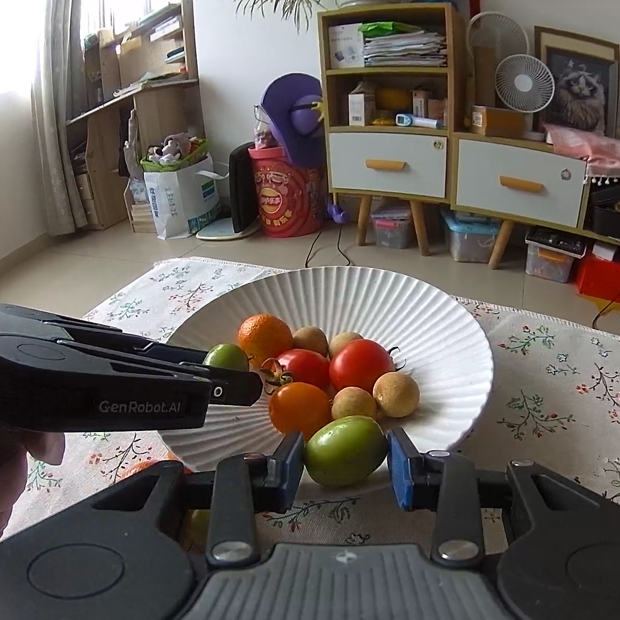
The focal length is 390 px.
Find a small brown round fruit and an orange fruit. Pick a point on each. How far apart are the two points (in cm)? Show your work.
Small brown round fruit: pixel (394, 389), depth ≈ 19.6 cm
Orange fruit: pixel (300, 405), depth ≈ 19.7 cm
Offset across the image ≈ 4.9 cm
Depth offset = 19.7 − 19.6 = 0.1 cm
Distance = √(offset across the image² + depth offset²) = √(4.9² + 0.1²) = 4.9 cm
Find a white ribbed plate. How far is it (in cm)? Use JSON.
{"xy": [394, 310], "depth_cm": 28.1}
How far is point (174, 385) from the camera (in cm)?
12.0
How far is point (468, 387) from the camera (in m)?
0.20
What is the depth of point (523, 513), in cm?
6.8
